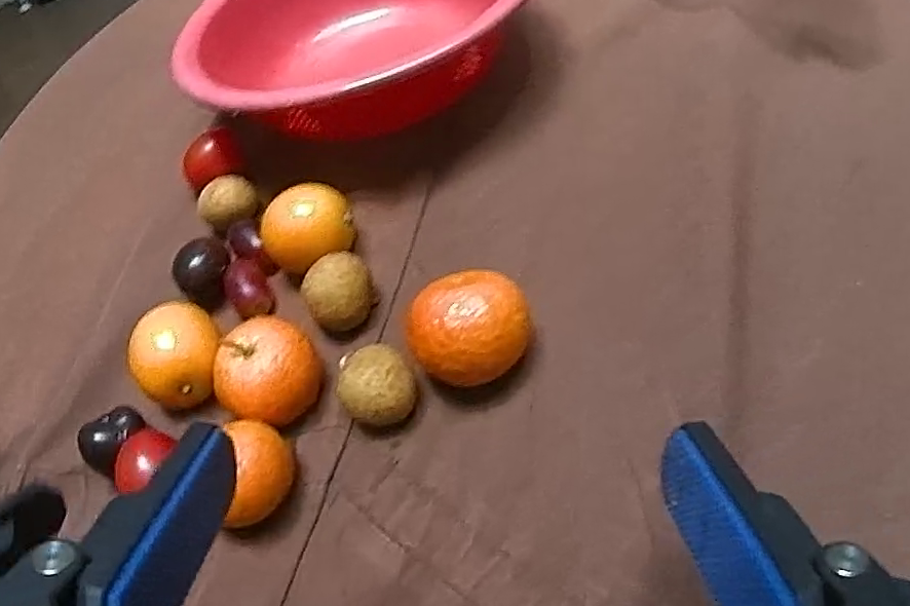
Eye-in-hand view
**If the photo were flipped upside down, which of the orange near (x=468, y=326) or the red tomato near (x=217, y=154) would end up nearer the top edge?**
the orange

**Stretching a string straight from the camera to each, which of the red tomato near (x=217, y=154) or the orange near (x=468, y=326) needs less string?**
the orange

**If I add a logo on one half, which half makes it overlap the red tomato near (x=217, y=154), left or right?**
left

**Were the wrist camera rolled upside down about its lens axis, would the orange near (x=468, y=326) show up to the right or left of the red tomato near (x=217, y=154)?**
left

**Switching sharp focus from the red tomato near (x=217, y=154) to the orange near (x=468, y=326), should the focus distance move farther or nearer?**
nearer

